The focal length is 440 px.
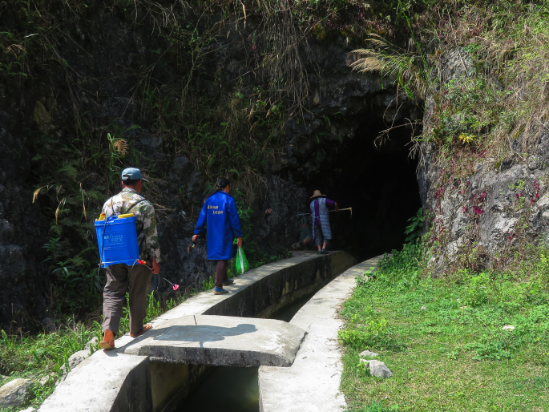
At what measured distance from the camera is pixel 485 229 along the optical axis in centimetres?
624

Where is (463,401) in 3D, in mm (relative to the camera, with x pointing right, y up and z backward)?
(1290, -1333, -2980)

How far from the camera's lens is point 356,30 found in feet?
31.7

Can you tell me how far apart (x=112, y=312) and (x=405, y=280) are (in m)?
4.38

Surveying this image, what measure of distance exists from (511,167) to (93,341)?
5.83m

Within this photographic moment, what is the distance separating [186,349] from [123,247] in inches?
44.1

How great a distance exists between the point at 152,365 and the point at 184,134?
19.8 feet

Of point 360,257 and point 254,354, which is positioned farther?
point 360,257

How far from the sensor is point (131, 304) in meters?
4.28

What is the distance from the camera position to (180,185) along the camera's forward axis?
353 inches

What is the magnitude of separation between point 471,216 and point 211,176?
510cm

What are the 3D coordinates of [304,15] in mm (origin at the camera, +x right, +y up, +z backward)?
(657, 4139, -9682)

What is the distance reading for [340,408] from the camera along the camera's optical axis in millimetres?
3030

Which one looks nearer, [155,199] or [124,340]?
[124,340]

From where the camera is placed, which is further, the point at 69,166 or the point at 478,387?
the point at 69,166

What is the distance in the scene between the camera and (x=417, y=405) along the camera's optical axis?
297 centimetres

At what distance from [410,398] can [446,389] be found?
32 cm

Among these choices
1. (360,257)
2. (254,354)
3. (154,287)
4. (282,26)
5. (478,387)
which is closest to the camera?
(478,387)

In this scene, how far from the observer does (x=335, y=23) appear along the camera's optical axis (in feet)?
31.9

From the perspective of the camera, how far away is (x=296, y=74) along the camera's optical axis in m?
9.99

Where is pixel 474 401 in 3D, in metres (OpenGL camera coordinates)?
(1.36, -1.33, -2.97)

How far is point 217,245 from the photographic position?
20.4 ft

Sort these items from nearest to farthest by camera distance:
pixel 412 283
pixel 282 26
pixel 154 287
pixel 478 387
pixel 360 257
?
1. pixel 478 387
2. pixel 412 283
3. pixel 154 287
4. pixel 282 26
5. pixel 360 257
